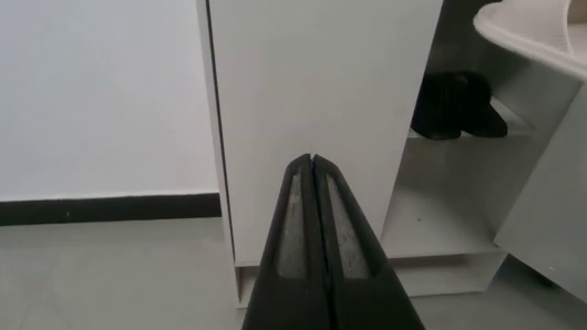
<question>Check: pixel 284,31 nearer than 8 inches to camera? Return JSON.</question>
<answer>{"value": false}</answer>
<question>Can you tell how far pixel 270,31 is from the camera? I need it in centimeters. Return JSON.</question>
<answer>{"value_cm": 38.5}</answer>
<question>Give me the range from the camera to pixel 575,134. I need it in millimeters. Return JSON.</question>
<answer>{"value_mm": 531}</answer>
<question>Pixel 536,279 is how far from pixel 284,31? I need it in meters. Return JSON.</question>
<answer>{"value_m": 0.806}</answer>
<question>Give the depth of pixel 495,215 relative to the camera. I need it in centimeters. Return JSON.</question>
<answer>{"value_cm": 71.6}</answer>
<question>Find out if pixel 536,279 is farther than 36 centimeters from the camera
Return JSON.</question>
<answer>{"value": true}</answer>
